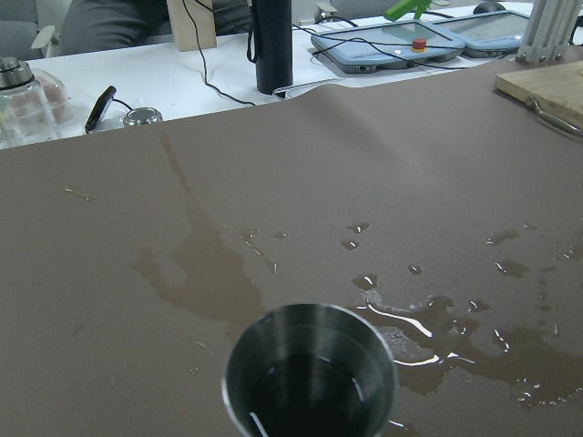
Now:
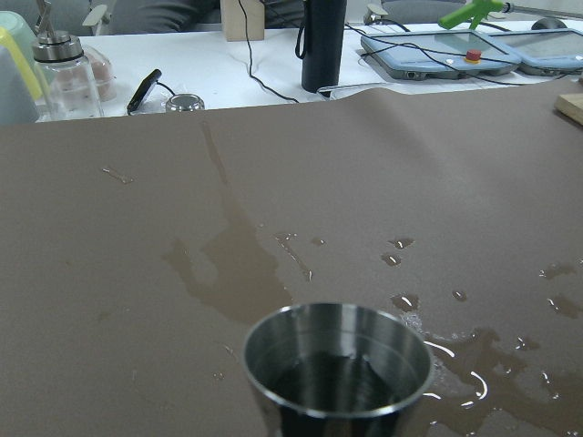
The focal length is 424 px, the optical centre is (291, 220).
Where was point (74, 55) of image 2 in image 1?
[24, 81]
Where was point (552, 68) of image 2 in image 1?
[494, 50]
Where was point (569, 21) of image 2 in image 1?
[506, 3]
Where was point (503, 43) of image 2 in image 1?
[447, 29]
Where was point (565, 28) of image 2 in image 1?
[503, 10]
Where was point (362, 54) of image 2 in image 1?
[313, 52]
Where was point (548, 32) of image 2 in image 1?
[489, 15]
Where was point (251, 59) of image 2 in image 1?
[206, 67]
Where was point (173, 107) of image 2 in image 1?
[131, 122]
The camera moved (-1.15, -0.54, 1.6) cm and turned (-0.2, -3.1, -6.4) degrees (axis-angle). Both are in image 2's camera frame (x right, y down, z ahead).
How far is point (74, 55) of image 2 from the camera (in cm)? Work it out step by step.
In image 1: (24, 81)
Lens distortion: small
Without the rotation = (24, 81) rotated by (0.2, 3.1, 6.4) degrees = (71, 57)
Shift in x = 71 - 74 = -3 px, too small to triangulate
Depth by eye ≈ 46.9 cm
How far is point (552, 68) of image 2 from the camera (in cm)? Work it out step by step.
In image 1: (494, 50)
Lens distortion: small
Without the rotation = (494, 50) rotated by (0.2, 3.1, 6.4) degrees = (542, 69)
Shift in x = 542 - 552 = -10 px
Pixels from centre = 542 - 291 = 251 px
Depth = (focal length * move right - pixels from centre * move ahead) / shift = (424 * (-1.15) - 251 * 1.6) / (-10) = (-487.6 - 401.6) / (-10) = -889.2 / (-10) = 88.9 cm
